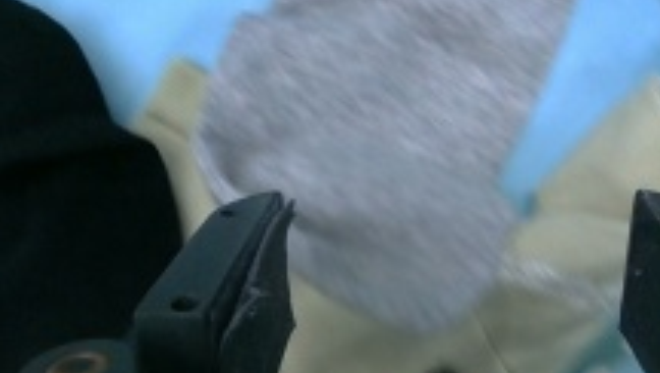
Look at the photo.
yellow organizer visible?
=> no
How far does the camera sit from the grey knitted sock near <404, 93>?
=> About 17.4 centimetres from the camera.
